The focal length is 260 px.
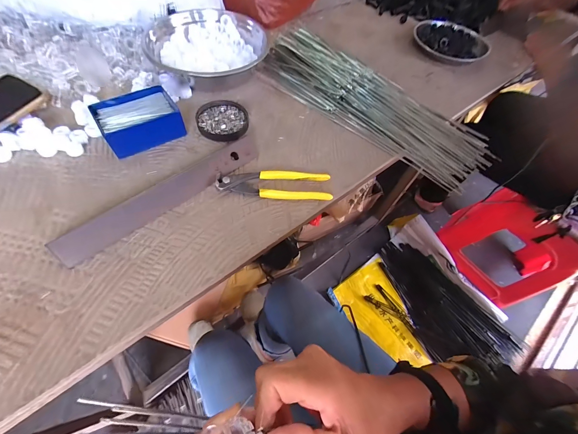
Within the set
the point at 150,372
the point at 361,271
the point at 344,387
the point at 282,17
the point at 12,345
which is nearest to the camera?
the point at 344,387

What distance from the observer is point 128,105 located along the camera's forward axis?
398mm

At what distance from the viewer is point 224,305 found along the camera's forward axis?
994 mm

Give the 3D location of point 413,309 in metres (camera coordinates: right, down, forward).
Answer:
(0.536, 0.397, 1.102)

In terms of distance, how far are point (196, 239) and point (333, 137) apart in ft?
0.943

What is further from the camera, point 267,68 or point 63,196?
point 267,68

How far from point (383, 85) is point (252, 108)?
0.261 meters

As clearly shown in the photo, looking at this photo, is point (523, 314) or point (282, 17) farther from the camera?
point (523, 314)

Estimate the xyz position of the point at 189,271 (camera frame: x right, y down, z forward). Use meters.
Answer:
(-0.121, 0.066, 0.312)

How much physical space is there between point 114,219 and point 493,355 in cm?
134.1

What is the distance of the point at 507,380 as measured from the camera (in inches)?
10.83

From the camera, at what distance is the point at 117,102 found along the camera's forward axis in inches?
15.45

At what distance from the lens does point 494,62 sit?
680 millimetres

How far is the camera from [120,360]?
31.06 inches

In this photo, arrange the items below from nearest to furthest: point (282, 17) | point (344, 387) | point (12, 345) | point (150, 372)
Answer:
1. point (344, 387)
2. point (12, 345)
3. point (282, 17)
4. point (150, 372)

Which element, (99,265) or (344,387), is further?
(99,265)

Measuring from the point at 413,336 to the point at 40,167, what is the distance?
123.9cm

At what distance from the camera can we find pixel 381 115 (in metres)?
0.473

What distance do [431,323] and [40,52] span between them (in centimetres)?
140.8

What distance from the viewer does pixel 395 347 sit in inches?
40.13

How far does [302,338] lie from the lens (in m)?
0.490

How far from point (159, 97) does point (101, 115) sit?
0.087 meters

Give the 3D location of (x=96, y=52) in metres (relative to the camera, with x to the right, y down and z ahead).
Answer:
(-0.358, -0.306, 0.479)
